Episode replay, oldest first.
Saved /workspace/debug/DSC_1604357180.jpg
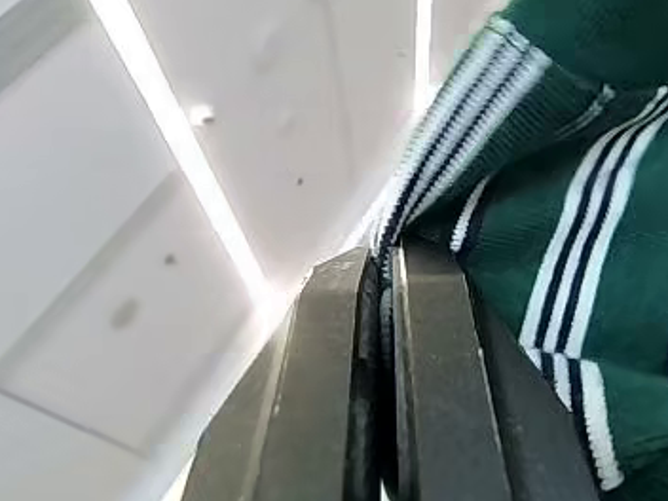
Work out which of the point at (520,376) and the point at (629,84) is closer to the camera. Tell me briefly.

The point at (520,376).

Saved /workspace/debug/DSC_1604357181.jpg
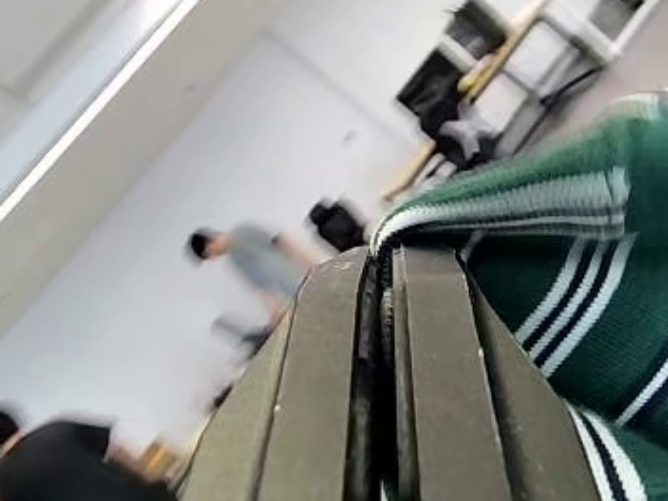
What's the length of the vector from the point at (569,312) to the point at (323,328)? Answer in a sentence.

My estimate is 4.7 cm.

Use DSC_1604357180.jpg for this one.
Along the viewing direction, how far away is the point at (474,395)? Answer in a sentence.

I'd estimate 6.1 cm.

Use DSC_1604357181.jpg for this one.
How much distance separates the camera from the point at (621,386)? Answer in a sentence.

I'd say 9.7 cm.

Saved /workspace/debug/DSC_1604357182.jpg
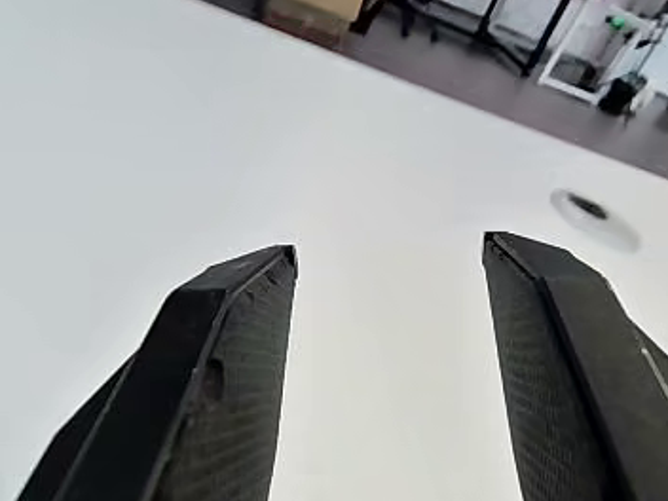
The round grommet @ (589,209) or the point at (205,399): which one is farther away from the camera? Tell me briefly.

Looks like the round grommet @ (589,209).

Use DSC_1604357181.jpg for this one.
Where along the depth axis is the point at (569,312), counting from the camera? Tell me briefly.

Depth: 9.5 cm.

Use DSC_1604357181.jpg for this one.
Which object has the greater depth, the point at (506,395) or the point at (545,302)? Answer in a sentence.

It's the point at (545,302).

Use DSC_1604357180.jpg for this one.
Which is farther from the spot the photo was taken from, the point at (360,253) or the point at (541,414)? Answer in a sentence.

The farther one is the point at (360,253).

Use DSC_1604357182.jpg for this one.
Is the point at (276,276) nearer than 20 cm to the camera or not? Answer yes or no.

Yes

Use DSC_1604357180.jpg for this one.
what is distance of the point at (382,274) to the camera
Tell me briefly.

Somewhere near 7.9 cm.

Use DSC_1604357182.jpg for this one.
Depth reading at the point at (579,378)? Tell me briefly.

Close to 6.0 cm.

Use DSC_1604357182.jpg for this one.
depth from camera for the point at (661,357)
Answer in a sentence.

It's about 6.2 cm away.

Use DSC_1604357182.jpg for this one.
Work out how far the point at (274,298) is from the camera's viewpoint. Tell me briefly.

8.8 cm, roughly.

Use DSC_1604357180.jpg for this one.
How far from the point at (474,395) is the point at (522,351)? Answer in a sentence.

I'd say 0.9 cm.

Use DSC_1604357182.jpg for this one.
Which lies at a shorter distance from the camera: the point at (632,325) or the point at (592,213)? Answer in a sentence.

The point at (632,325) is closest.

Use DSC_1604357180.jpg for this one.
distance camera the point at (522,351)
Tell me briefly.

Estimated at 6.5 cm.

